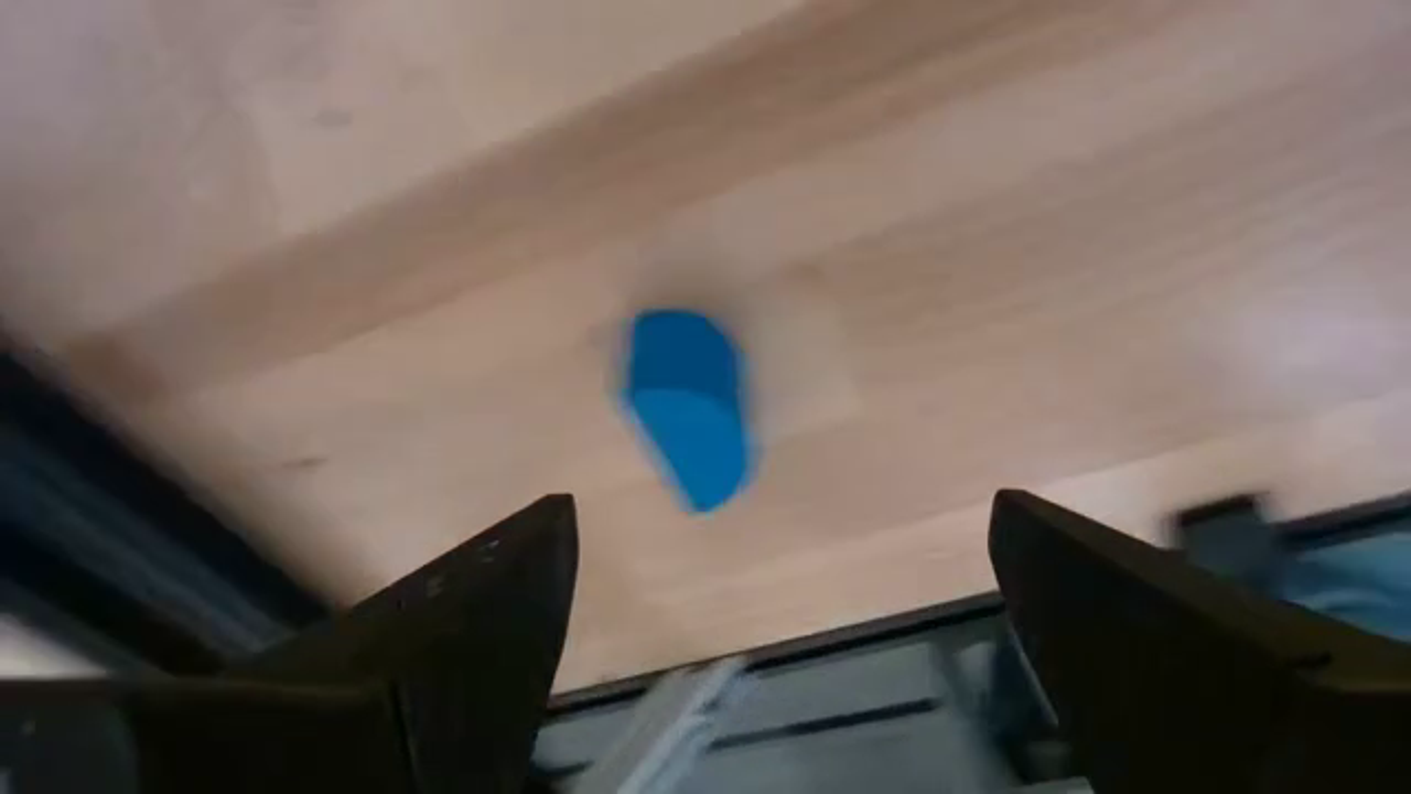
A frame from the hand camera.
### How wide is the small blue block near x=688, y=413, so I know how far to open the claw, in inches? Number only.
1.0

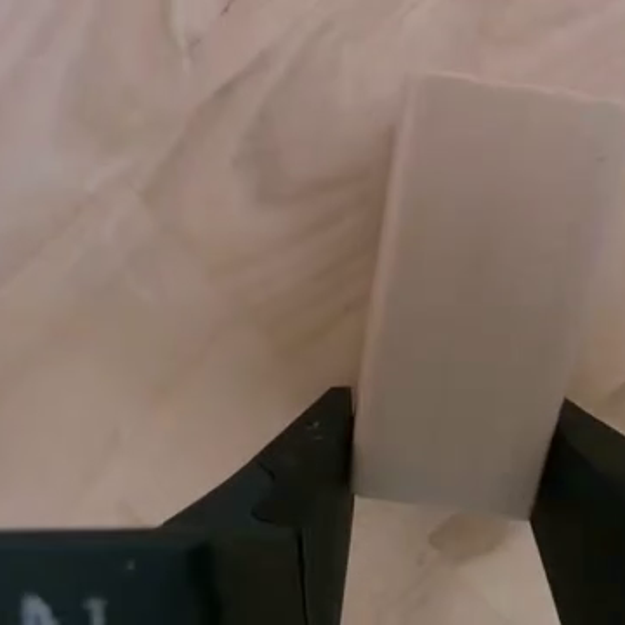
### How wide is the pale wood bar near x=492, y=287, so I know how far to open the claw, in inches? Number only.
1.2

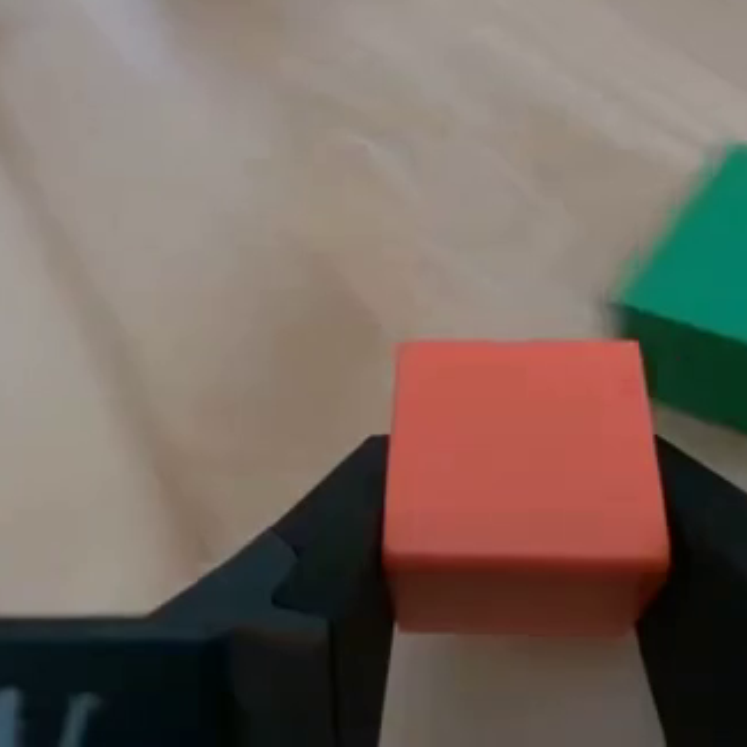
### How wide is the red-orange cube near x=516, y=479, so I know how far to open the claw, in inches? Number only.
1.2

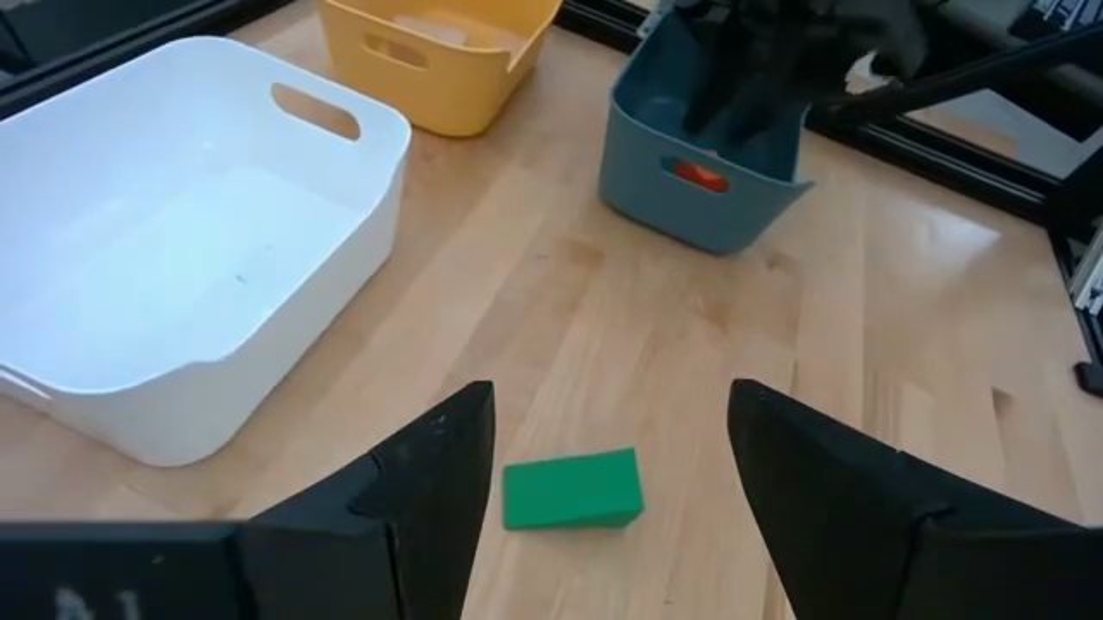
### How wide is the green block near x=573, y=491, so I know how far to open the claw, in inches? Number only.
1.2

